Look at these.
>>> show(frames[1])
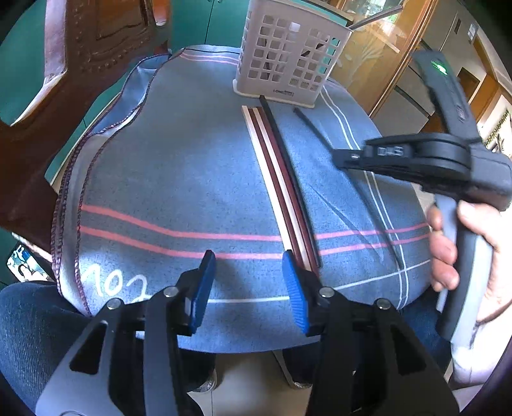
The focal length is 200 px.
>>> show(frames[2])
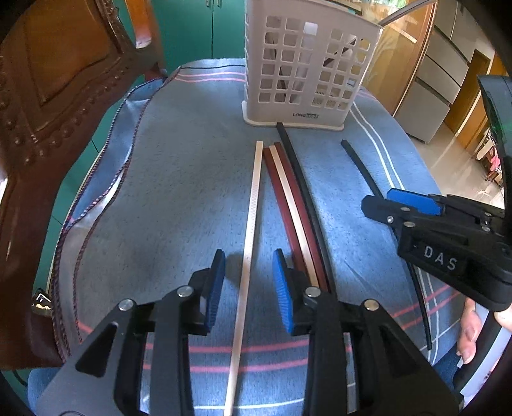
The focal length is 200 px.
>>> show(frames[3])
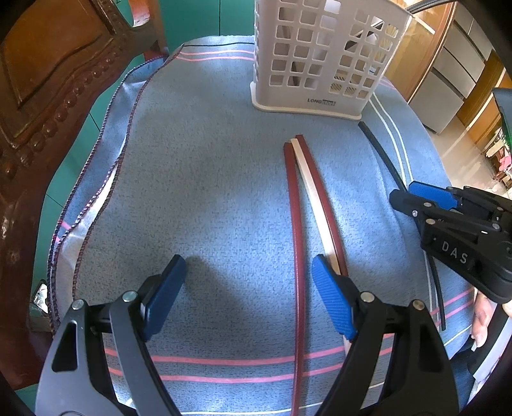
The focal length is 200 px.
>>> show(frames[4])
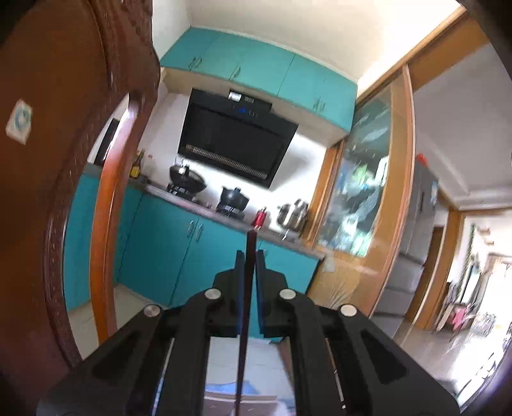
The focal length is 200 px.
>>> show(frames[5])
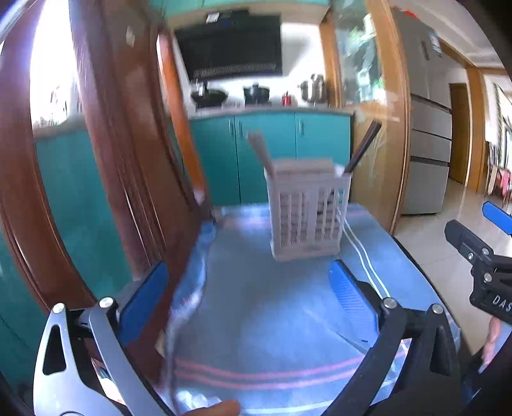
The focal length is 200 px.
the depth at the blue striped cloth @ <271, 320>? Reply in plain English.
The blue striped cloth @ <271, 320> is at a depth of 21.3 cm.
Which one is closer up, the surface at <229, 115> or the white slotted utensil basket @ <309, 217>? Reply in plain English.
Looking at the surface at <229, 115> and the white slotted utensil basket @ <309, 217>, the camera sits closer to the white slotted utensil basket @ <309, 217>.
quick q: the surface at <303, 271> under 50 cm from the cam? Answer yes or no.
Yes
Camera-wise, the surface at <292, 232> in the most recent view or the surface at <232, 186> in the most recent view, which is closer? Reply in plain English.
Measured from the camera, the closer of the surface at <292, 232> in the most recent view and the surface at <232, 186> in the most recent view is the surface at <292, 232> in the most recent view.
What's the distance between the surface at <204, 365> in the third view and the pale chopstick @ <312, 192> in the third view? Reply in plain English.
Going straight from the surface at <204, 365> in the third view to the pale chopstick @ <312, 192> in the third view covers 13.7 cm.
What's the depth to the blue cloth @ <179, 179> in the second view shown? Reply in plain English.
The blue cloth @ <179, 179> in the second view shown is at a depth of 14.9 cm.
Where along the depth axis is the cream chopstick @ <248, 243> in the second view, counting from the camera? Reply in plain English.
The distance between the lens and the cream chopstick @ <248, 243> in the second view is 13.1 cm.
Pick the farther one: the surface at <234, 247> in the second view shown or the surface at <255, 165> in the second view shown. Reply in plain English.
Ranking the surface at <234, 247> in the second view shown and the surface at <255, 165> in the second view shown by depth, the farther comes out as the surface at <255, 165> in the second view shown.
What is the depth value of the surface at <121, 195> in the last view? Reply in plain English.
Looking through the camera, the surface at <121, 195> in the last view is about 15.7 cm away.
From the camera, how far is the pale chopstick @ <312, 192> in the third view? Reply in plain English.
The depth of the pale chopstick @ <312, 192> in the third view is 13.4 cm.
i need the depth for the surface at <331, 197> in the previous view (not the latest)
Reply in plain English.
The surface at <331, 197> in the previous view (not the latest) is at a depth of 126.3 cm.
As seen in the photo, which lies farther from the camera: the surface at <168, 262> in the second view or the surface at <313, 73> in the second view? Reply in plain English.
Of the surface at <168, 262> in the second view and the surface at <313, 73> in the second view, the camera is farther from the surface at <313, 73> in the second view.
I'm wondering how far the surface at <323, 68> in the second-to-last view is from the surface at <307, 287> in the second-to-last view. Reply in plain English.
Between the surface at <307, 287> in the second-to-last view and the surface at <323, 68> in the second-to-last view, the distance is 157.3 cm.
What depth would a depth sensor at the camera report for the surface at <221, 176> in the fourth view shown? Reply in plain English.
Looking through the camera, the surface at <221, 176> in the fourth view shown is about 139.5 cm away.
